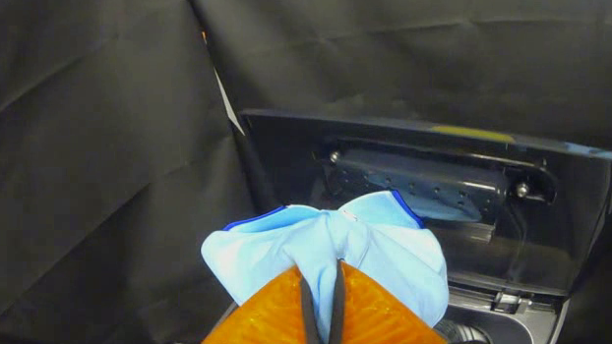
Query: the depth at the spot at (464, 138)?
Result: The depth is 0.206 m.
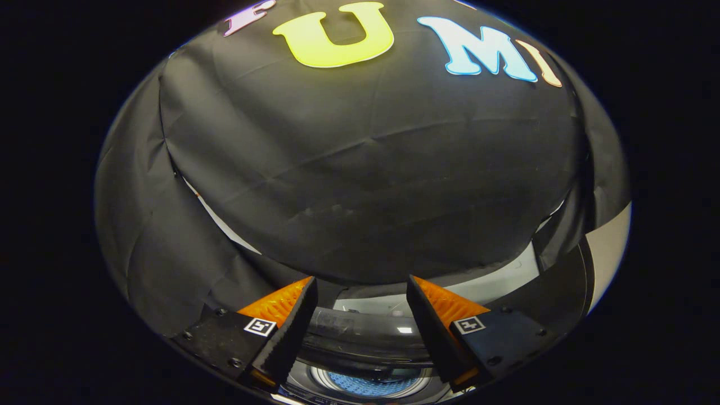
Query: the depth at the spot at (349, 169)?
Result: The depth is 0.533 m.
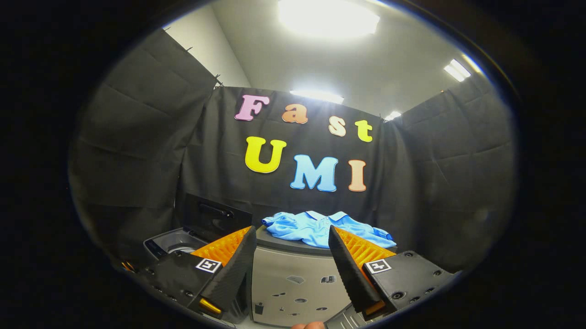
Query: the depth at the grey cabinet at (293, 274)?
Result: The depth is 0.252 m.
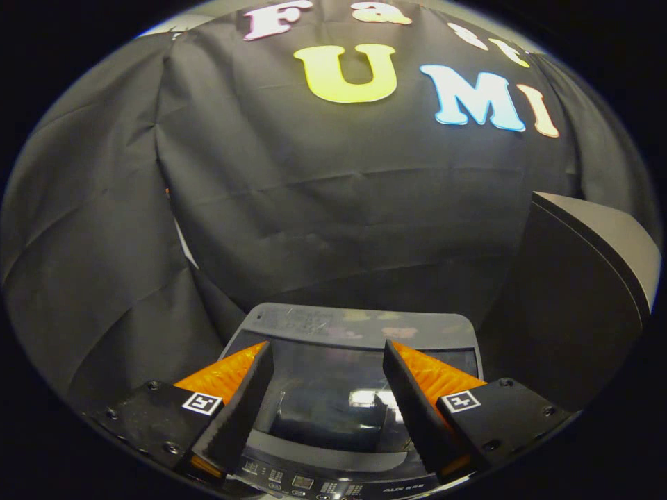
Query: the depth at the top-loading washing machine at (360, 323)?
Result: The depth is 0.312 m.
